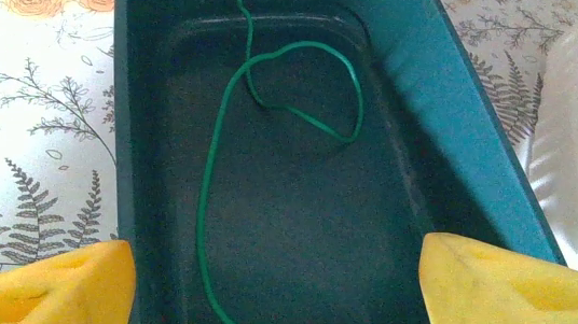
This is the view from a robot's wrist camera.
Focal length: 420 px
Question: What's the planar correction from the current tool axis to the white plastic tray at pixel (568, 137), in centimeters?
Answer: 15.6 centimeters right / 3.9 centimeters down

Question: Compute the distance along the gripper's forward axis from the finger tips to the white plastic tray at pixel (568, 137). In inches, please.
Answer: 4.8 inches

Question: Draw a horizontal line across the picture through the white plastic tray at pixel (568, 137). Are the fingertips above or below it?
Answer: below

